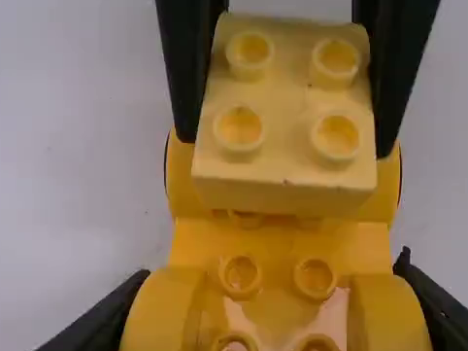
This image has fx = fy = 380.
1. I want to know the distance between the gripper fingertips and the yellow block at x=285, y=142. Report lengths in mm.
around 45 mm
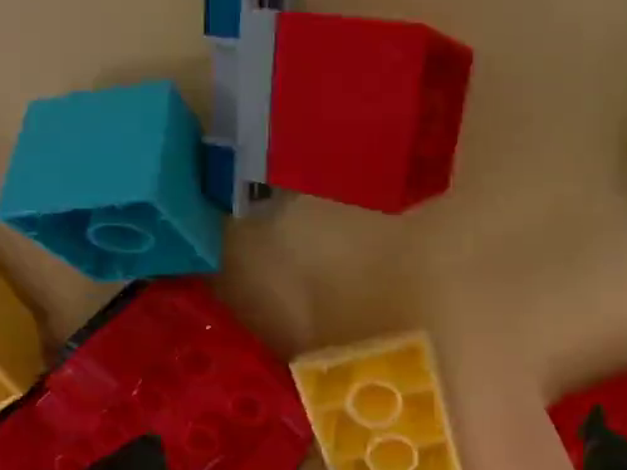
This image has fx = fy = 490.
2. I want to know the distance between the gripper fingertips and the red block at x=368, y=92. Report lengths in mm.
around 68 mm
